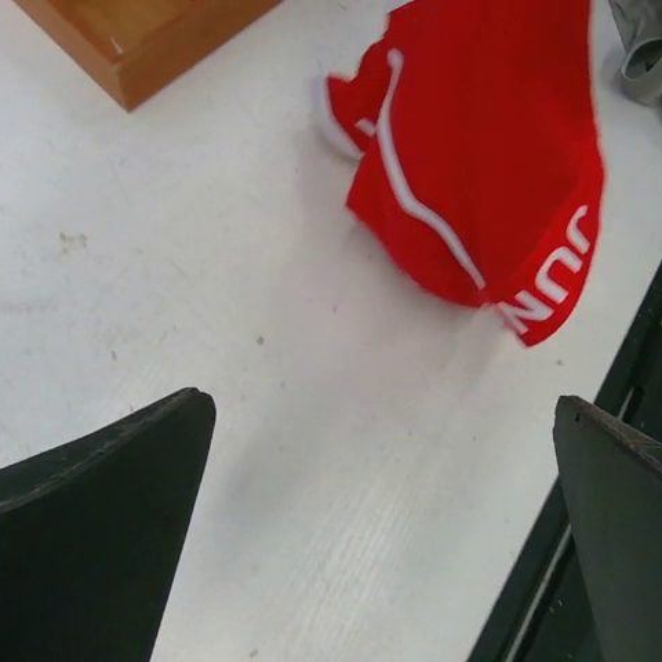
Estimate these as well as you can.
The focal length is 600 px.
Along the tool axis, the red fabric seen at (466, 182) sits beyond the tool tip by 12 cm.
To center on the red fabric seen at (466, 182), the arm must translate right.
